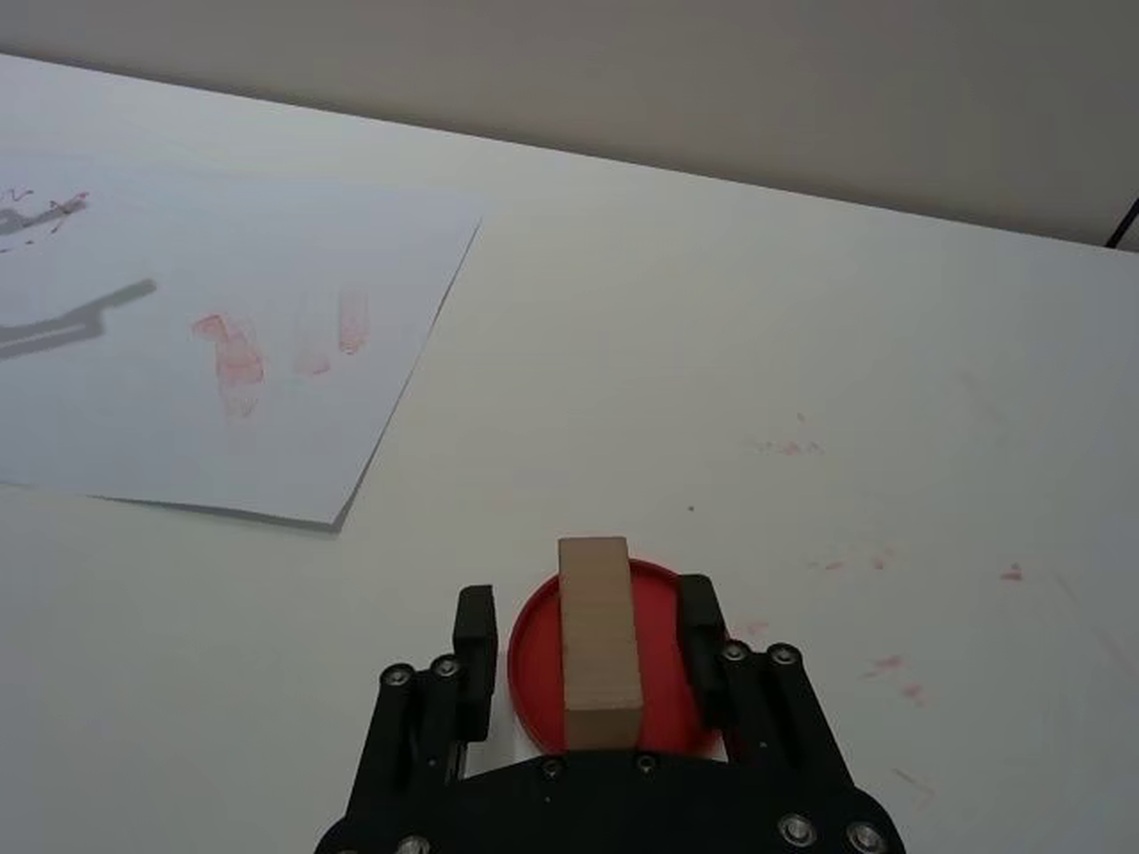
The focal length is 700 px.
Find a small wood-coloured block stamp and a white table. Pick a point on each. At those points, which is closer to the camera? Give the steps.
Small wood-coloured block stamp: pixel (595, 664), depth ≈ 15.2 cm
White table: pixel (764, 354), depth ≈ 29.6 cm
Comparison: 15.2 < 29.6
Closer to the camera: small wood-coloured block stamp
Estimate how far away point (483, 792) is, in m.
0.106
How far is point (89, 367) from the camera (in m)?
0.278
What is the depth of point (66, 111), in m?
0.397
